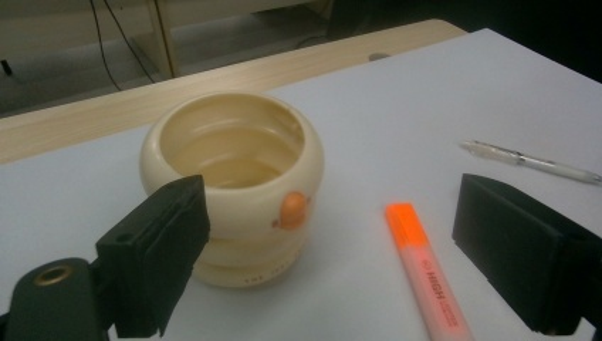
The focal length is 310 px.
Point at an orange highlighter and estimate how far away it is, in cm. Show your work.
Location: (429, 270)
Edge pixels: (409, 281), (439, 269)
Size in the image = sqrt((439 - 409)^2 + (281 - 269)^2) = 32 px
Actual size: about 2.4 cm
Depth = focal length * actual size / size in the image = 310 * 2.4 / 32 = 23.2 cm
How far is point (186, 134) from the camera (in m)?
0.19
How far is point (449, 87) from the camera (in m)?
0.42
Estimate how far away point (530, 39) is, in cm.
75.1
